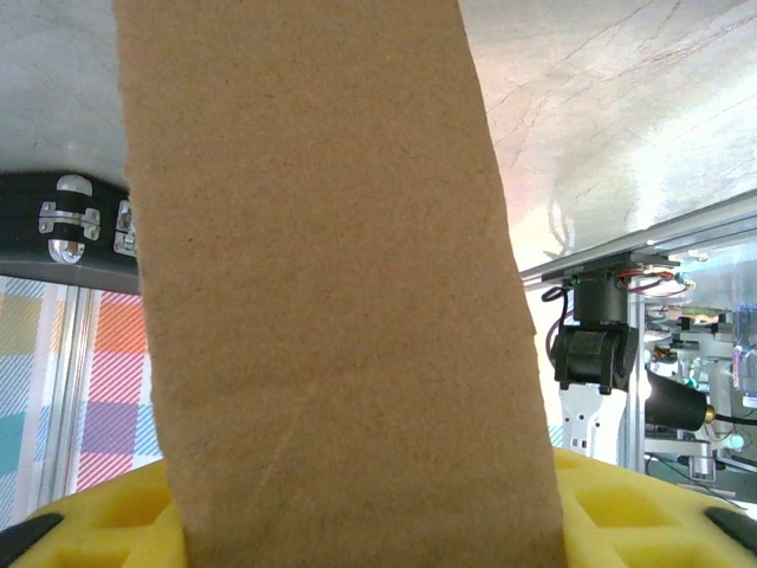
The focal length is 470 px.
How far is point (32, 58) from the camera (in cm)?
19.1
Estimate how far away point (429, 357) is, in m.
0.068
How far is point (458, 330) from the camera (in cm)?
6.9
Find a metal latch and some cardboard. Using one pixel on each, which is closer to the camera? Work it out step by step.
Metal latch: pixel (124, 245), depth ~ 36.1 cm
Cardboard: pixel (348, 399), depth ~ 6.7 cm
Compare the depths: 6.7 < 36.1
Answer: cardboard
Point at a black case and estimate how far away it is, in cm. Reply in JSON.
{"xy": [66, 227], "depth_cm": 31.8}
